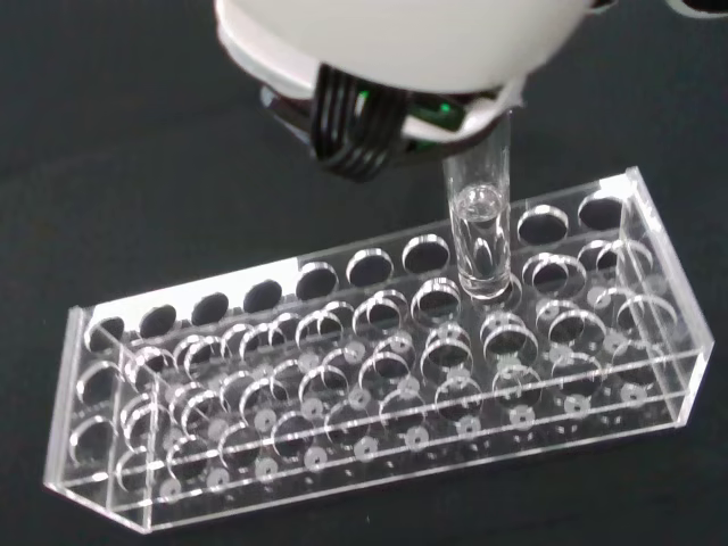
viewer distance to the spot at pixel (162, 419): 13.6 inches
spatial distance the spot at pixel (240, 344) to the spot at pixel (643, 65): 11.0 inches
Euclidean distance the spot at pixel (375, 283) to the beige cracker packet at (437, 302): not visible
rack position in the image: (377, 365)
